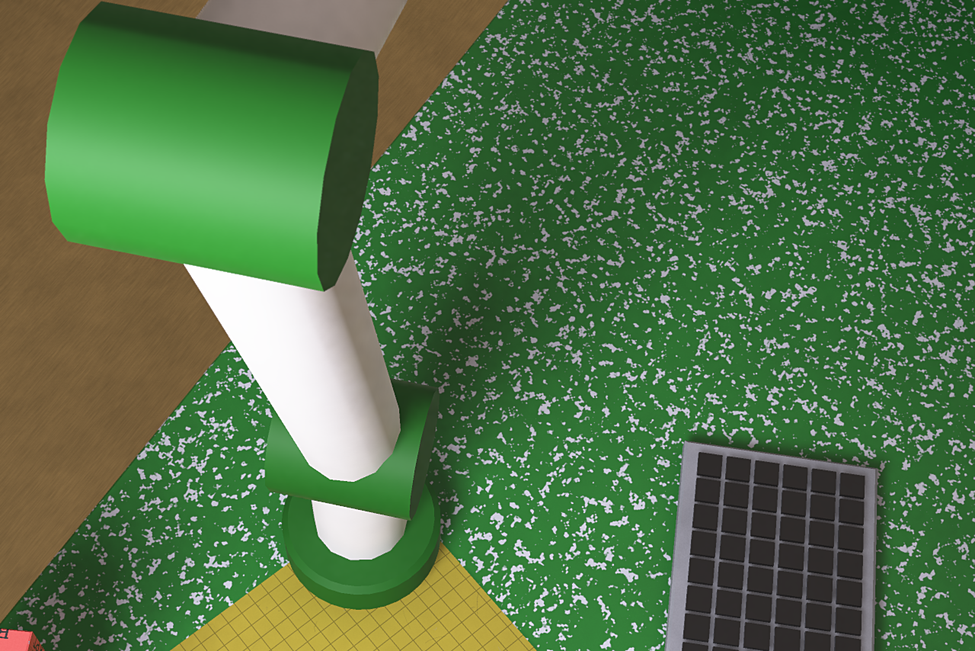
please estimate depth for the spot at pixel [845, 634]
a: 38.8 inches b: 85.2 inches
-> a
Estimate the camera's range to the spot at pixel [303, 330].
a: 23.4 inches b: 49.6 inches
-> a
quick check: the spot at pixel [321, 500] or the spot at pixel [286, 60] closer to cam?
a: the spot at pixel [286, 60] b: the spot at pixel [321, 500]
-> a
